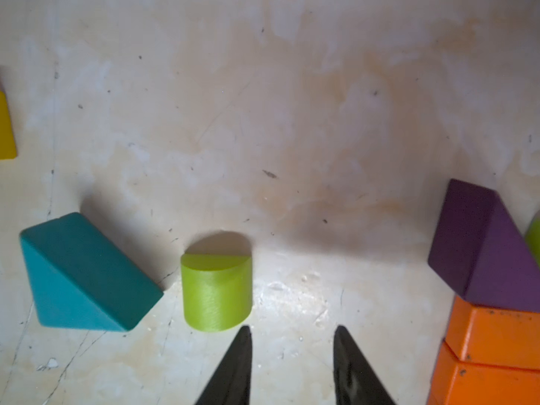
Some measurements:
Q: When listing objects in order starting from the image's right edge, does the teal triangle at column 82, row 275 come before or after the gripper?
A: after
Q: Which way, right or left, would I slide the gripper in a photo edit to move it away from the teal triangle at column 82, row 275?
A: right
